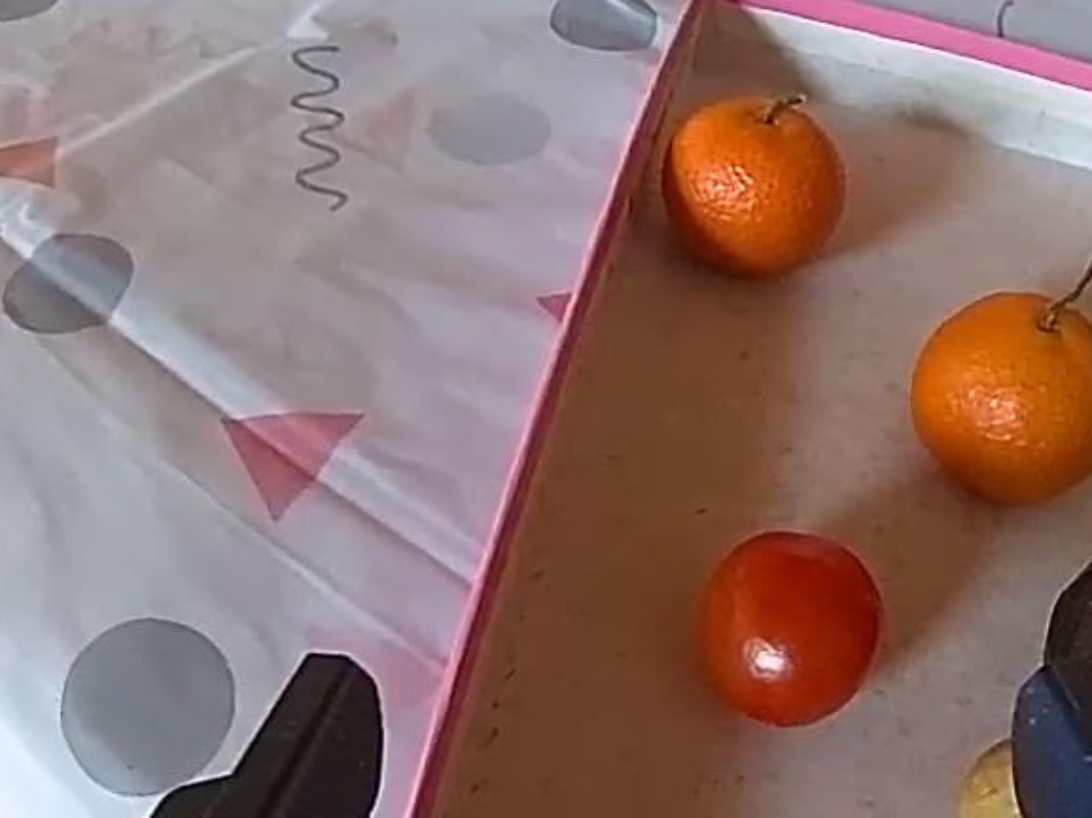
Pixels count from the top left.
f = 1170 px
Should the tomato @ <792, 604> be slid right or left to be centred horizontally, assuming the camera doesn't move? Left.
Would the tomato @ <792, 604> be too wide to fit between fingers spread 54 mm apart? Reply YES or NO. NO.
